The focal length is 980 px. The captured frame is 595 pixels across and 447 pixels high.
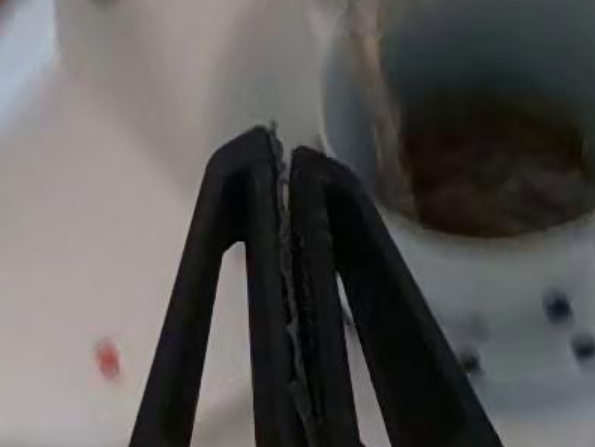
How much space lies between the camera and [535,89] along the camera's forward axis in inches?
11.17

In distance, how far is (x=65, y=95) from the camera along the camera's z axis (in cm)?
15.5

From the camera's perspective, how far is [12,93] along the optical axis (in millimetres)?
147

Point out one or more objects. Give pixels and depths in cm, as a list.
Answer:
- cup (514, 105): 29.5 cm

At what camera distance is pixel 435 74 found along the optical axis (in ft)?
0.909

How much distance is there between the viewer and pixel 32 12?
148 mm

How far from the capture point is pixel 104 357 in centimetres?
23.7

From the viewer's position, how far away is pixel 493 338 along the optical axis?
1.012 ft
